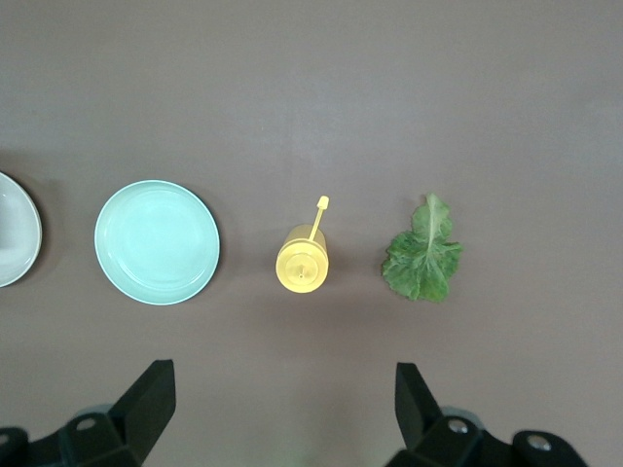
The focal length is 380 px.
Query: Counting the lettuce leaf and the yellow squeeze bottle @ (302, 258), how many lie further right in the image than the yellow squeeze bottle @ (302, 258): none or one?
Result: One.
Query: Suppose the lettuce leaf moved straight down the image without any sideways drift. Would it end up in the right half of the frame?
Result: Yes.
